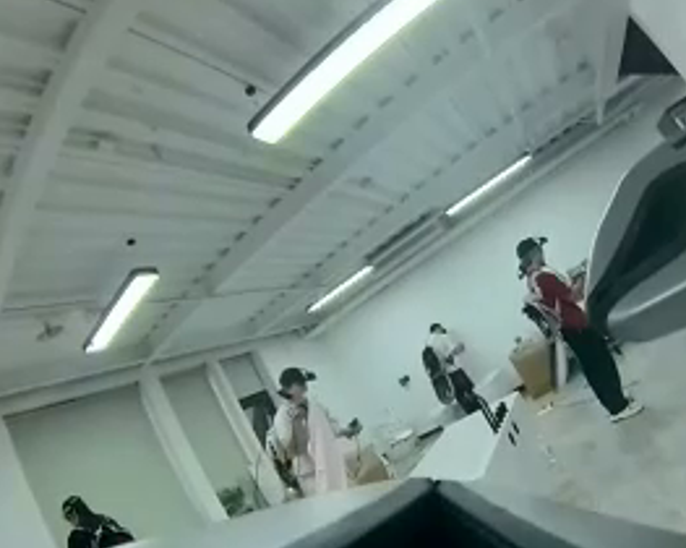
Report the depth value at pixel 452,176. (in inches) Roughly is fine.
166 inches from the camera.
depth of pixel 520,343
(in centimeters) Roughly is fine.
456 centimeters from the camera.
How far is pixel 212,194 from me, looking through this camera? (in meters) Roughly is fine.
Maybe 2.72 meters.
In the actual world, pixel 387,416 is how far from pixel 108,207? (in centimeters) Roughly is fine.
I get 436 centimeters.
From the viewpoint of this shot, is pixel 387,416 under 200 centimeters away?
No
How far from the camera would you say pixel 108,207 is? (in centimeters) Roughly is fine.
It's 228 centimeters away.
